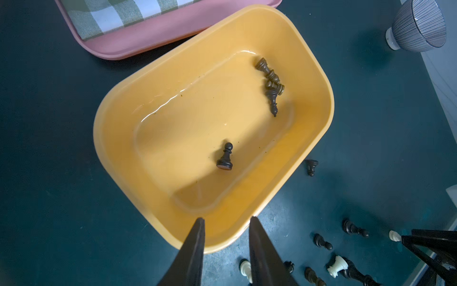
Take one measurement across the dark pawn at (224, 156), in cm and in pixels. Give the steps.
Real span ≈ 3.0 cm
Opposite edges: (224, 145), (224, 169)
Span in pixels = 169 - 145 = 24 px
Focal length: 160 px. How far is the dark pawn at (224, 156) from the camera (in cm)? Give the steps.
Distance from the camera = focal length · real span / span in pixels = 160 · 3.0 / 24 = 20.0 cm
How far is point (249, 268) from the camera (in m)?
0.205
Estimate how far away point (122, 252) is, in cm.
17.2
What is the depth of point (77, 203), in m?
0.165
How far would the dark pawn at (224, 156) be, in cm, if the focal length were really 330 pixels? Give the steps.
Distance from the camera = focal length · real span / span in pixels = 330 · 3.0 / 24 = 41.2 cm
